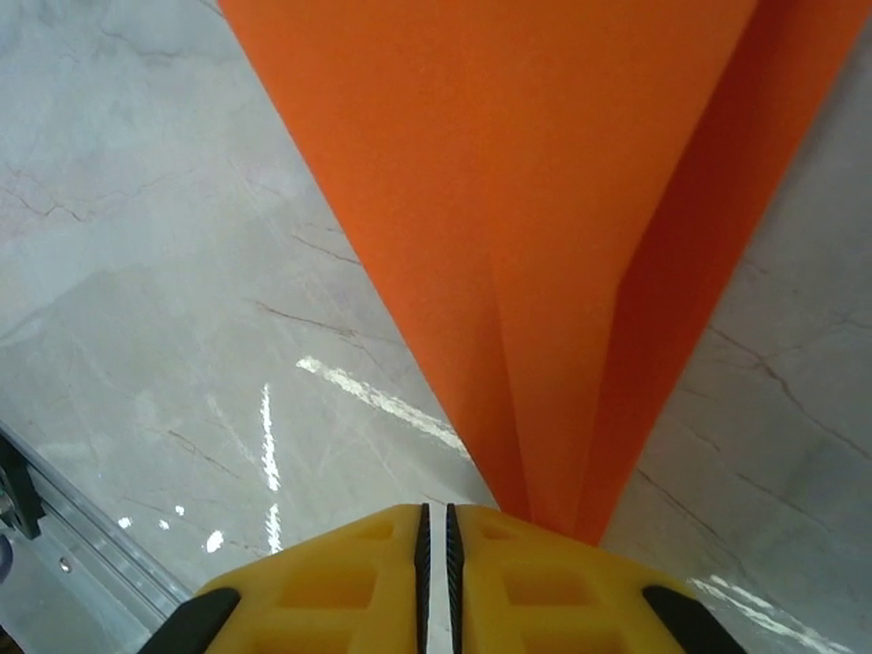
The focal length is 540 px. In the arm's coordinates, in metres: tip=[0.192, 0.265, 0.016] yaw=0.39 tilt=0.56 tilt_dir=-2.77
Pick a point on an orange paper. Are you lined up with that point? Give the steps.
Orange paper: pixel (549, 176)
Spot straight below the gripper: (465, 497)
Offset right in the picture ≈ 0.014 m
Offset up in the picture ≈ 0.060 m
Picture right, in the arm's axes = (cos(yaw), sin(yaw)) = (cos(0.39), sin(0.39)) = (0.925, 0.380)
Picture up, in the arm's axes = (-sin(yaw), cos(yaw)) = (-0.380, 0.925)
Move = offset right * picture right + offset up * picture up = 0.014 * (0.925, 0.380) + 0.060 * (-0.380, 0.925) = (-0.010, 0.061) m
Target = tip + move = (0.192, 0.265) + (-0.010, 0.061) = (0.182, 0.326) m
Length of the move = sqrt((-0.010)^2 + 0.061^2) = 0.062 m
Lined up (within 0.02 m)? 0.062 >= 0.02, so no
